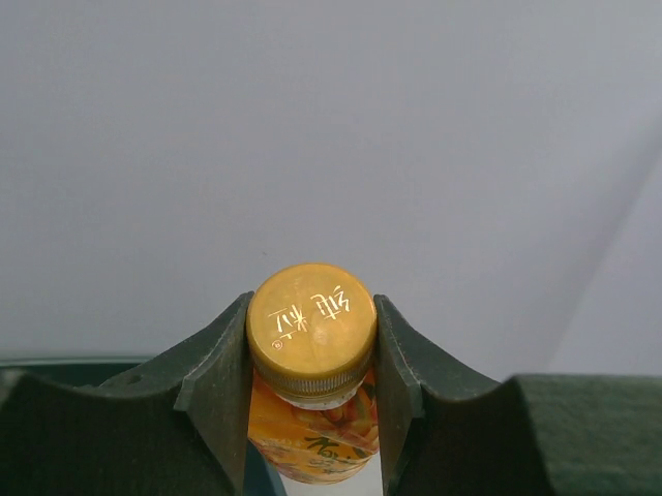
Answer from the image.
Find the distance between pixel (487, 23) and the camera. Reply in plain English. The estimated depth of pixel (487, 23) from the camera is 456 mm.
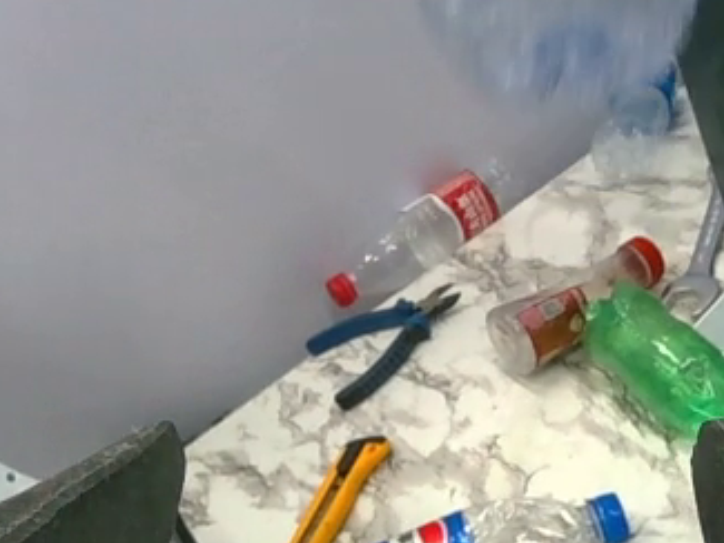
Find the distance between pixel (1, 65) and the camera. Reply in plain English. The estimated depth of pixel (1, 65) from the camera is 701 mm.
